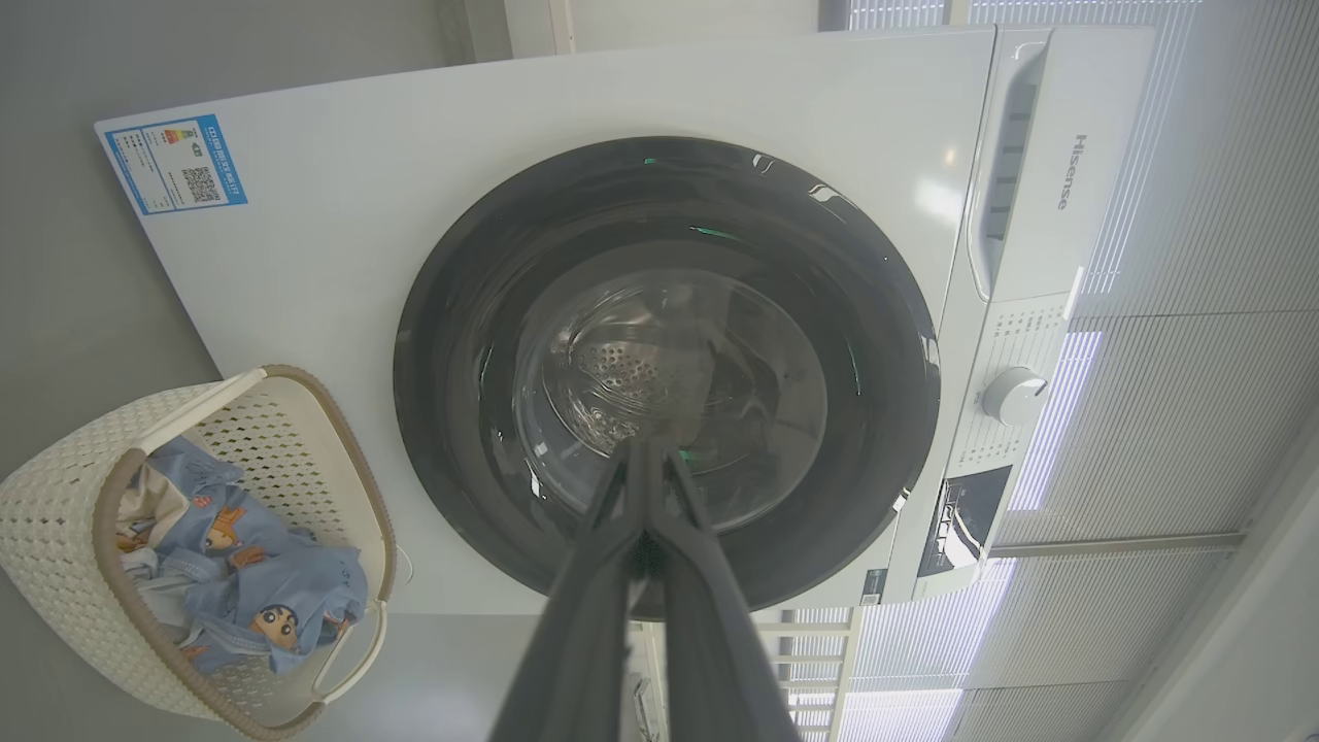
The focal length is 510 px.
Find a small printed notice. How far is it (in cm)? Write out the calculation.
Location: (171, 156)
Edges: (168, 121), (183, 210)
Apparent size = sqrt((183 - 168)^2 + (210 - 121)^2) = 90 px
Real size ≈ 6.5 cm
Distance = focal length * real size / apparent size = 510 * 6.5 / 90 = 36.8 cm
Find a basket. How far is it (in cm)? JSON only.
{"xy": [263, 415], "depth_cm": 45.3}
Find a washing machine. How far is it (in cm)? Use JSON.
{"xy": [721, 245], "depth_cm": 38.0}
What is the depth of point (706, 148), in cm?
33.1
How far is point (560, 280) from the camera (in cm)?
40.1
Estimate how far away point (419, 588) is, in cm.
60.6
